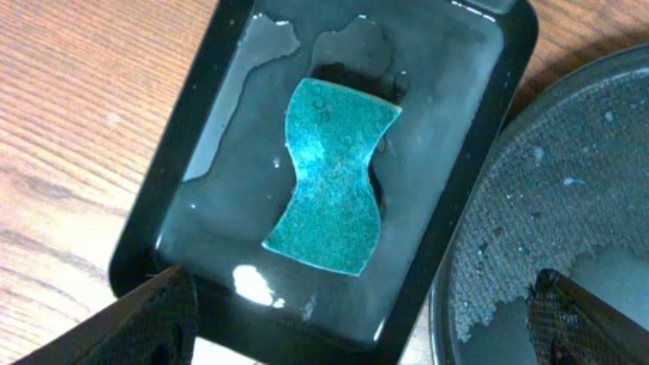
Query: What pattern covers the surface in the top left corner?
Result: woodgrain
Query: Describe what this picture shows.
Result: A teal sponge with curved-in sides lies in a wet black tray on a wooden surface, beside a dark round item with water on it, with gripper fingers at the bottom corners.
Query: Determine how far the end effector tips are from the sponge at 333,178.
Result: 19.7 cm
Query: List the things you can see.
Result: teal sponge, black tray, dark round item, wooden surface, gripper fingers
